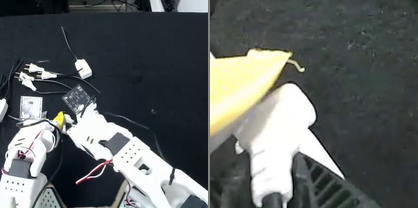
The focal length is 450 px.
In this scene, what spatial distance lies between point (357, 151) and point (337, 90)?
28 millimetres

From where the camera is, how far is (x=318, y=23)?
0.205 m

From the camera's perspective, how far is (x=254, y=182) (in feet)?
0.371

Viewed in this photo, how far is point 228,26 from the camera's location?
8.09 inches

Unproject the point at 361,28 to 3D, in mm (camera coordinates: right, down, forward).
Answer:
(21, -34, 204)

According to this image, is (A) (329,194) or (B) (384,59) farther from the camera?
(B) (384,59)

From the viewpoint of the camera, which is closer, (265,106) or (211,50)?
(265,106)

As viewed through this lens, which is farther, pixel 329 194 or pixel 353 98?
pixel 353 98

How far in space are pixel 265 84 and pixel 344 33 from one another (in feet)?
0.304

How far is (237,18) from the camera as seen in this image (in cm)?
20.6

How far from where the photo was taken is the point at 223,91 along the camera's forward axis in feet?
0.342

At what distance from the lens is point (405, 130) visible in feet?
0.628

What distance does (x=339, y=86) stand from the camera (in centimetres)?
19.7

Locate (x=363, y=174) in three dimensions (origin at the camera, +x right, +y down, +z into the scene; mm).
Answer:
(20, 30, 187)

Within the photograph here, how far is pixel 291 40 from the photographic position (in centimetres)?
20.3

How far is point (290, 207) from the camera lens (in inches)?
4.53

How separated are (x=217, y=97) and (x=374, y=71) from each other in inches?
4.29

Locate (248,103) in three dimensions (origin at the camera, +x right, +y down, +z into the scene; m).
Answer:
(-0.016, 0.000, 0.109)

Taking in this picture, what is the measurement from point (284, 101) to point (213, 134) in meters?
0.033

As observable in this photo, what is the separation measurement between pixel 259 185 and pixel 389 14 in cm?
12.2

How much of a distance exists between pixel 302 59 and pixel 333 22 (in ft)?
0.075
